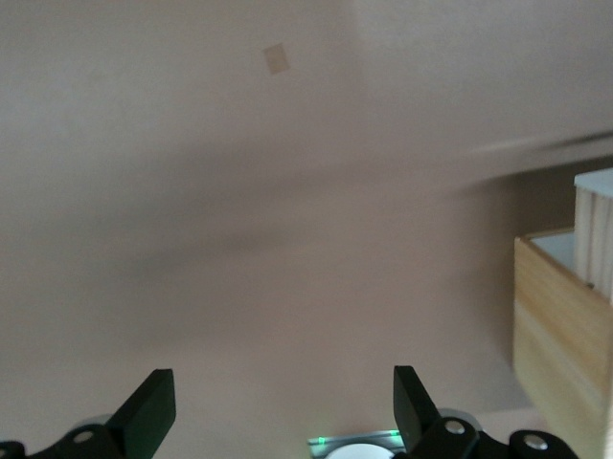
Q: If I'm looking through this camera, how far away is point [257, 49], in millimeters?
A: about 439 mm
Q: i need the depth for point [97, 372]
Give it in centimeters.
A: about 63.9 cm
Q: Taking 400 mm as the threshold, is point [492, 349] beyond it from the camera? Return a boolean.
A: true
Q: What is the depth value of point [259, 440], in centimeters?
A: about 69.1 cm
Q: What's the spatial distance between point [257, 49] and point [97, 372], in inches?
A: about 23.2 in
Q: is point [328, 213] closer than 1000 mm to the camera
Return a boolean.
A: true
